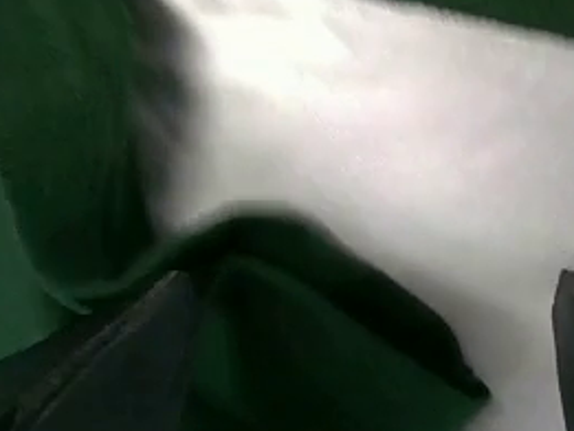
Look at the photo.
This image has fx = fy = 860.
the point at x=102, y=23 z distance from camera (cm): 16.7
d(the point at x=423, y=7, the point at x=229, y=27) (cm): 4.1
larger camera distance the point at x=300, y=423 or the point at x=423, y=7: point at x=300, y=423
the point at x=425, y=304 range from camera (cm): 16.3
